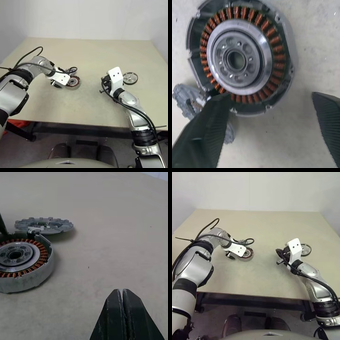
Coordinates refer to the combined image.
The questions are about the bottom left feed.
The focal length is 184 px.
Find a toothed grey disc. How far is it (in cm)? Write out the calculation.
Location: (45, 226)
Endpoints: (14, 226), (73, 226)
Apparent size = 73 - 14 = 59 px
Physical size ~ 8.3 cm
Depth = focal length * physical size / apparent size = 184 * 8.3 / 59 = 25.9 cm
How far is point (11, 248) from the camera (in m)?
0.21
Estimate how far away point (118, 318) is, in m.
0.07
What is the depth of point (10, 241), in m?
0.23
